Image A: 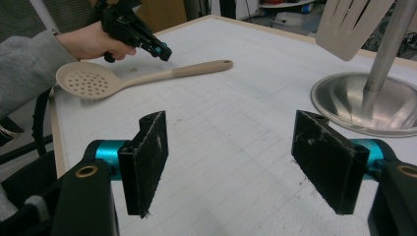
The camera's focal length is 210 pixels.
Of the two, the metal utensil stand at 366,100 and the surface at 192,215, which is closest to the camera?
the surface at 192,215
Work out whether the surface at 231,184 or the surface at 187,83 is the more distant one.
the surface at 187,83
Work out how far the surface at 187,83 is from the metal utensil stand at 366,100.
28.3 centimetres
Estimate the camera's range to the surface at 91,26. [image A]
39.8 centimetres
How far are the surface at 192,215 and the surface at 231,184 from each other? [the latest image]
5.2 centimetres
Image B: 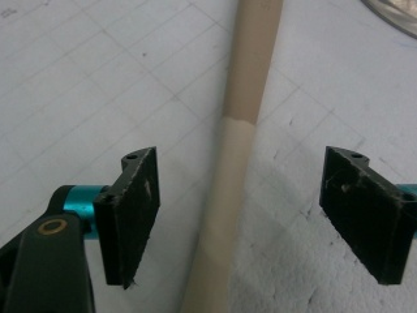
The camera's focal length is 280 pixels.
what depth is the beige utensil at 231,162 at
12.6 centimetres
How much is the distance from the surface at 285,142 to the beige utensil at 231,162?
2.7 centimetres
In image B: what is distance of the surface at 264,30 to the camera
15.0 centimetres
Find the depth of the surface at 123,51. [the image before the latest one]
41.2 centimetres
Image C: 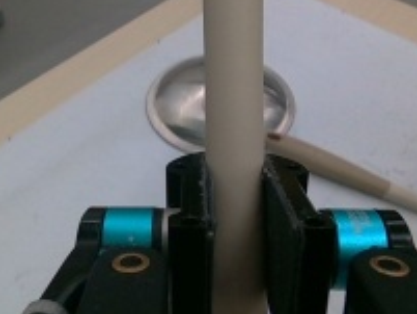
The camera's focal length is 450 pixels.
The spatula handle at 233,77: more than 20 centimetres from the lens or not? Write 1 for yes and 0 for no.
0
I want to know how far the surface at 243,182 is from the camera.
8.6 centimetres
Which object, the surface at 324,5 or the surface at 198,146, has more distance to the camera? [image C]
the surface at 324,5
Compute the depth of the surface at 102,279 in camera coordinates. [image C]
6.3 centimetres
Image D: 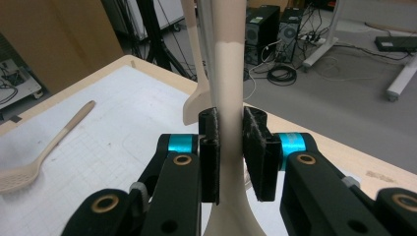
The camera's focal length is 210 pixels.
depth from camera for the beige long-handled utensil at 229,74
9.5 centimetres
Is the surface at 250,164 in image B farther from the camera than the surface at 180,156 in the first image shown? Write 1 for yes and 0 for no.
0
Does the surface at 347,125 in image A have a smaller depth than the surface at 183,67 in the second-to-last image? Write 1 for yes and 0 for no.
1
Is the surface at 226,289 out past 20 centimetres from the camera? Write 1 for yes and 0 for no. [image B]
0
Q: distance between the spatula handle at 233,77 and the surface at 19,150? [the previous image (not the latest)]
37.3 centimetres
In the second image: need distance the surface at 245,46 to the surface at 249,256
10.3 centimetres
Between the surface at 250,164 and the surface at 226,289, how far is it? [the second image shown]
5.2 centimetres
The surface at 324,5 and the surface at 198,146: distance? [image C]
28.7 centimetres
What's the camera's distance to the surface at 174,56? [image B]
14.8 centimetres
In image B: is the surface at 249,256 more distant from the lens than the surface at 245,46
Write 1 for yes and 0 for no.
0
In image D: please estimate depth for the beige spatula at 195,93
37.8 centimetres
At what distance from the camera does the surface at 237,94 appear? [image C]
8.7 centimetres
